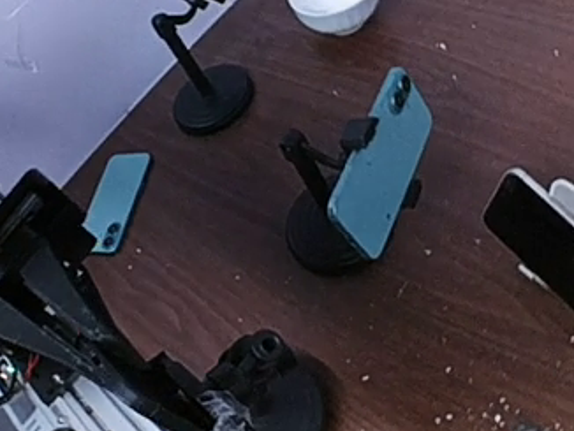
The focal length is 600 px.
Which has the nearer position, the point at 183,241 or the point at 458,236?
the point at 458,236

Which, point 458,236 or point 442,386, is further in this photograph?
point 458,236

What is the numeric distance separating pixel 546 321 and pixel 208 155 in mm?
436

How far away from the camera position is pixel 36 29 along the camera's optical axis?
28.92 inches

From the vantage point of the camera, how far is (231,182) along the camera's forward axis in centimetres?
69.0

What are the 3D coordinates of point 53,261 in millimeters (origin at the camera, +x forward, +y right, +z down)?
(265, -108, 23)

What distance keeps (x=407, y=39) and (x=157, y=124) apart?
35.1 centimetres

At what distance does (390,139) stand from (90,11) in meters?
0.54

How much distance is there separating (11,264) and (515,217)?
0.38 metres

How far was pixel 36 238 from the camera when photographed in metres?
0.27

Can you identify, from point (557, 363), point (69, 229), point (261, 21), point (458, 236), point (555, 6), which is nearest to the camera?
point (69, 229)

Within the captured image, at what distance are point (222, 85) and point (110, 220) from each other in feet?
0.74

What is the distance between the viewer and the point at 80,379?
2.025 ft

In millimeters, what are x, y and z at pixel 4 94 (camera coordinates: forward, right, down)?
(742, -387, -158)

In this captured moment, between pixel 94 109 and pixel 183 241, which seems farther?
pixel 94 109

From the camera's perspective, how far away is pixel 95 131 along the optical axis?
87.6cm

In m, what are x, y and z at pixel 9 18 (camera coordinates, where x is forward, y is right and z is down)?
(0.701, -0.368, -0.253)

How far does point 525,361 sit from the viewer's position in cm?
46.6

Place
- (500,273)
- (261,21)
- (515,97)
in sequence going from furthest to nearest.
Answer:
(261,21), (515,97), (500,273)

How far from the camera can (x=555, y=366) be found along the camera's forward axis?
1.487 feet

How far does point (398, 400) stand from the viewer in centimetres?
49.1

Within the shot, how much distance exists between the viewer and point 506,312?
1.623 feet

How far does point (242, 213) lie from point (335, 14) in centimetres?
25.8
